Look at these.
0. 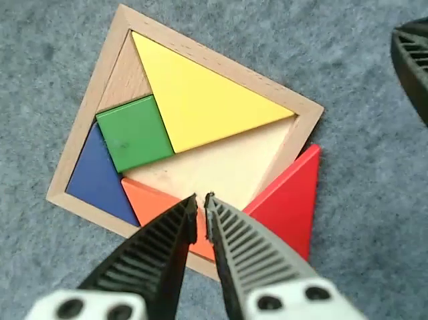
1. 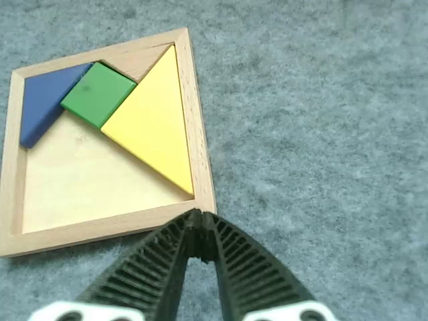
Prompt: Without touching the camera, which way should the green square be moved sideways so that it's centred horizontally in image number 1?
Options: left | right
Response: right

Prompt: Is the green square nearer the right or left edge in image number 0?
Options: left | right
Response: left

